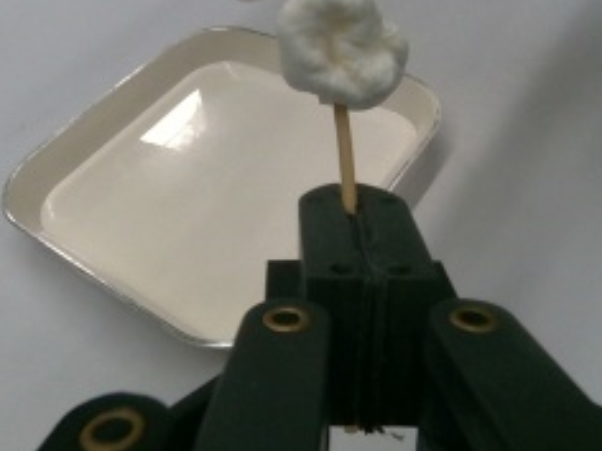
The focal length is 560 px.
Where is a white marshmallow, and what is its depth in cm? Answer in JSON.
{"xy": [340, 47], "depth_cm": 9.7}
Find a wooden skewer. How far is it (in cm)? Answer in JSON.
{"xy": [348, 192], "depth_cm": 11.2}
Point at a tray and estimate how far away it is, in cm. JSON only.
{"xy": [156, 192], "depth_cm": 24.6}
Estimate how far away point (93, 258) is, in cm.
22.5
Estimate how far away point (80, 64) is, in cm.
32.8
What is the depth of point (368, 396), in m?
0.08
